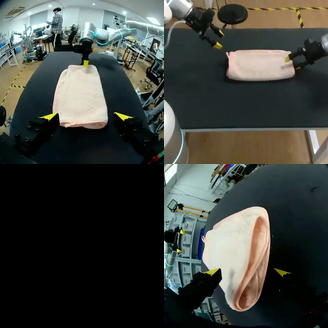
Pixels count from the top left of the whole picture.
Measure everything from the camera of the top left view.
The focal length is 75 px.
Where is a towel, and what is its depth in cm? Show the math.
Location: (80, 93)
Edges: (53, 104), (103, 92)
Apparent span = √((103 − 53)² + (104 − 92)²) = 51 px
Actual span ≈ 21.5 cm
Distance from the camera = focal length × actual span / apparent span = 75 × 21.5 / 51 = 31.6 cm
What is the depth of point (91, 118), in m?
0.225
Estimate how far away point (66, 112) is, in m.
0.241
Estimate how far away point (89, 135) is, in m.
0.223
